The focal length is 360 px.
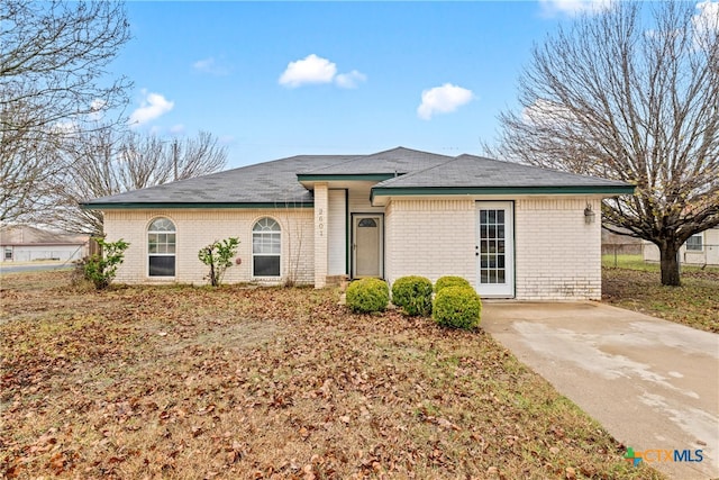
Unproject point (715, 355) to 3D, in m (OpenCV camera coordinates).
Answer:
(4.62, 1.50, 4.70)

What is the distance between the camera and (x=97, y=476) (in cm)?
247

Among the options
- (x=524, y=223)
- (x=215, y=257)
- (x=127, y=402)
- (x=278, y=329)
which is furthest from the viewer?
(x=215, y=257)

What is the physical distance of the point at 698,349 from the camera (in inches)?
197

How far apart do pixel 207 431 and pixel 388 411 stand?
1552 millimetres

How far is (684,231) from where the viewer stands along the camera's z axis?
11570 mm

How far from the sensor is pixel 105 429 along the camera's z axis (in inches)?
120

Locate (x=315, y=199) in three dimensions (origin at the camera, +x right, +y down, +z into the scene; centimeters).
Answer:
(-136, -124, 1106)

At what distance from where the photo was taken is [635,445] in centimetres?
270

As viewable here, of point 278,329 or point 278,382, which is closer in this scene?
point 278,382

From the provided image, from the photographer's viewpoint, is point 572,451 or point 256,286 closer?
point 572,451

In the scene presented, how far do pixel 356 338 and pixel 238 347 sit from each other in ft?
5.69

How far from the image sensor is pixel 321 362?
4559 mm

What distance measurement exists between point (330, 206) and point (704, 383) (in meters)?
9.70

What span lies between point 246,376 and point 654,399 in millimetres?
4157

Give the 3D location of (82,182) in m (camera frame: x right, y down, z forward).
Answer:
(-14.87, -3.08, 19.44)

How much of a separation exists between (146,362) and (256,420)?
7.90 feet

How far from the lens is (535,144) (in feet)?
43.5

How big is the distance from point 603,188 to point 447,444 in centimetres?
807

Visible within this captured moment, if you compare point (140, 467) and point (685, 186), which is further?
point (685, 186)

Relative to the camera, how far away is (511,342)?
5.38 metres

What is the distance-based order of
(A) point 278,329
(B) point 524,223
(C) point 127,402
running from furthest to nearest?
(B) point 524,223, (A) point 278,329, (C) point 127,402

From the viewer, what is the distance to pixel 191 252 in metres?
12.0
